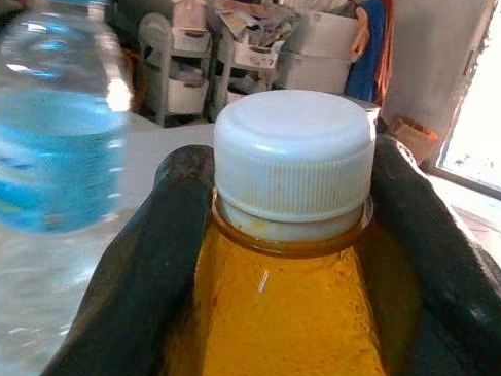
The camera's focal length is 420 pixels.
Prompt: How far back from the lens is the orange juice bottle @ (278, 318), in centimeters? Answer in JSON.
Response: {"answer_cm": 7}

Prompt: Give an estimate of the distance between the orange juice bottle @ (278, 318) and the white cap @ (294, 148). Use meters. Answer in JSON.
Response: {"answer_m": 0.03}

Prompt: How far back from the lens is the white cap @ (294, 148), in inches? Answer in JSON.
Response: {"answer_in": 2}

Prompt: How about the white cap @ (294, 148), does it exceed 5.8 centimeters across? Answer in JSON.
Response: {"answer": false}

